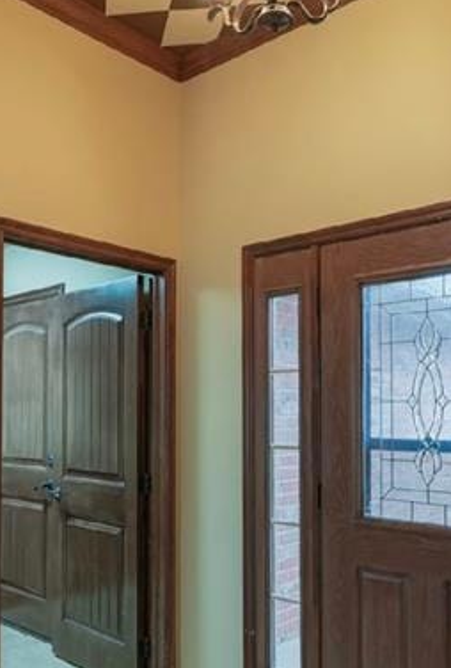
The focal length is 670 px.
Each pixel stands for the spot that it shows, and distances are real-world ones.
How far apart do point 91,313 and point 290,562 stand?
1640 millimetres

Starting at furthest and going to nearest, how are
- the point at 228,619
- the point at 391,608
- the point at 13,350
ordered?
the point at 13,350
the point at 228,619
the point at 391,608

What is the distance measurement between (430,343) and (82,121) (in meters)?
1.72

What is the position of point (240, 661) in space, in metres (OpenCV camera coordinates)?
(0.07, 1.44, 2.84)

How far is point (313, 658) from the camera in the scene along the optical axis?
8.53ft

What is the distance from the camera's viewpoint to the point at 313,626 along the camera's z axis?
261 centimetres

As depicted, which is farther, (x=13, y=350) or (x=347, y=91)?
(x=13, y=350)

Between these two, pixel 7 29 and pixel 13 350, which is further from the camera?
pixel 13 350

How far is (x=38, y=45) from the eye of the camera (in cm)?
283

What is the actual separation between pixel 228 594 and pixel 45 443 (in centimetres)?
154

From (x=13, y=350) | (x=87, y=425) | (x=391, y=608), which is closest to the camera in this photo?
(x=391, y=608)

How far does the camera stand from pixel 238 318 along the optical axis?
3001mm

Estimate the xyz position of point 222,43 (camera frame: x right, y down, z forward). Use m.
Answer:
(-0.01, -1.30, 3.17)

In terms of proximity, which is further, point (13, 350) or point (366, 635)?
point (13, 350)

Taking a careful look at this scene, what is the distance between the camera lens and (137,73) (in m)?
3.21

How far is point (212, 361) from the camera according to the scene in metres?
3.10

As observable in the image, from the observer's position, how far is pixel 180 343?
323 centimetres

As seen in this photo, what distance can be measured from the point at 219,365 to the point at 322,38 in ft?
4.68

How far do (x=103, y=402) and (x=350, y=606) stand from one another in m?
1.59

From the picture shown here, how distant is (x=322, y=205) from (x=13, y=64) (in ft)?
4.33

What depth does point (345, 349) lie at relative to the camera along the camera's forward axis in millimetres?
2598

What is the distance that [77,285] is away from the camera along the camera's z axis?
3741 mm

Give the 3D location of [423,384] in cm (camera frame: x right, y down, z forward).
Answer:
(72, 19, 239)
